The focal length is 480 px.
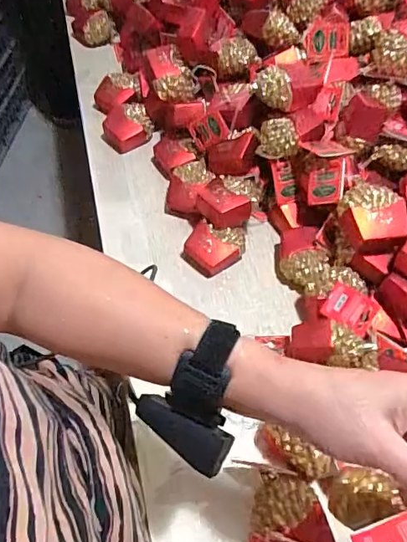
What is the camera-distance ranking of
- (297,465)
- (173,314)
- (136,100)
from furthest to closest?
1. (136,100)
2. (297,465)
3. (173,314)

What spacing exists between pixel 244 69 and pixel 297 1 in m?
0.13

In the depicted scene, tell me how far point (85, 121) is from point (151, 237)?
11.29 inches

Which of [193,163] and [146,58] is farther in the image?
[146,58]

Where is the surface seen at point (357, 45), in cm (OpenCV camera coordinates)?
(22.5, -33.5, 70.4)

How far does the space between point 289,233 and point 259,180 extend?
94 mm

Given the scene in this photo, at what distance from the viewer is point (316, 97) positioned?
663mm

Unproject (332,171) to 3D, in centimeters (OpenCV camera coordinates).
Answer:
(16.5, -13.0, 62.5)

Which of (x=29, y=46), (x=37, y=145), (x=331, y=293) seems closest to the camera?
(x=331, y=293)

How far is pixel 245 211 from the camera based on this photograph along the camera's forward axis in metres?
0.66

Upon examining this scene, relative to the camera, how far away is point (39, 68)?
4.925ft

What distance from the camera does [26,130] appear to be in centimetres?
166.6

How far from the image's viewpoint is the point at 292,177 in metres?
0.67

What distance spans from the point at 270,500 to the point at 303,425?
10.19 inches

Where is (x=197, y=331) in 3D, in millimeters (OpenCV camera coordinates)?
(-5, 40, 330)

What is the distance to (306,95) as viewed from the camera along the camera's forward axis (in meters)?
0.66

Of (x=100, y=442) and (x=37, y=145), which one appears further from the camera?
(x=37, y=145)

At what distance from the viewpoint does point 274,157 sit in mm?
659

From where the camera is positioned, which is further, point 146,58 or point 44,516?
point 146,58

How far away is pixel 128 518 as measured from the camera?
422 mm

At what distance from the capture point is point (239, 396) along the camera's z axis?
12.52 inches

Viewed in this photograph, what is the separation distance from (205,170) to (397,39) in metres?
0.32

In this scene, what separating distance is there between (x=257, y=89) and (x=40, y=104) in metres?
1.25
